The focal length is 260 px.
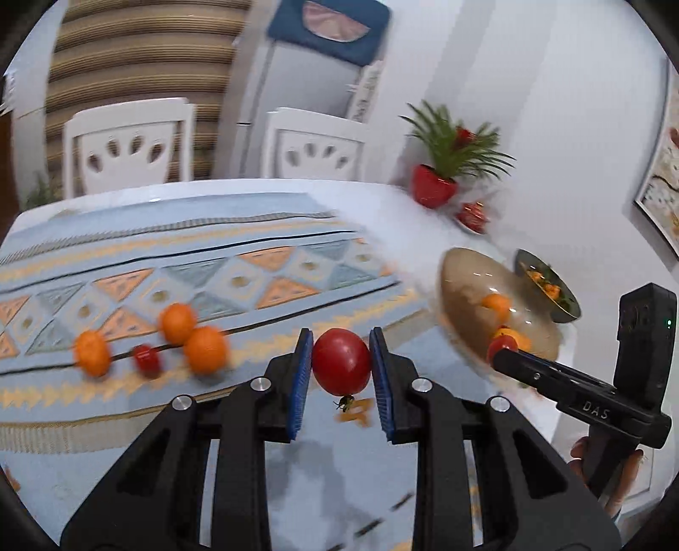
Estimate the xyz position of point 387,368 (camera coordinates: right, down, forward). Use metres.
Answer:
(0.018, 0.035, 0.090)

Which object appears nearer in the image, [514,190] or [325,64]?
[514,190]

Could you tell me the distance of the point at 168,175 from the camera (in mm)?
576

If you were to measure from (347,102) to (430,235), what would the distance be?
890mm

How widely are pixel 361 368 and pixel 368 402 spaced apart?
152 mm

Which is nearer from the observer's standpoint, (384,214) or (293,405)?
(293,405)

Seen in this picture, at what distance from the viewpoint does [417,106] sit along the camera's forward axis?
685 millimetres

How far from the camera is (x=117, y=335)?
18.6 centimetres

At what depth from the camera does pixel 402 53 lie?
66.1 centimetres

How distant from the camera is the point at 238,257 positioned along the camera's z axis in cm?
32.7

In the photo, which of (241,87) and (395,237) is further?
(241,87)

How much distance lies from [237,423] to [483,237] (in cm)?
91.2

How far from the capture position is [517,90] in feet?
1.80

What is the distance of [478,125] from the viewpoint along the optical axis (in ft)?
2.32

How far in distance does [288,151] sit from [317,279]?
47.9 centimetres

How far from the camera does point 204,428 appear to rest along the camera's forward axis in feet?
0.20

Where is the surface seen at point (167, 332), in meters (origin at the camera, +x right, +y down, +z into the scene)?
(-0.154, 0.055, 0.194)
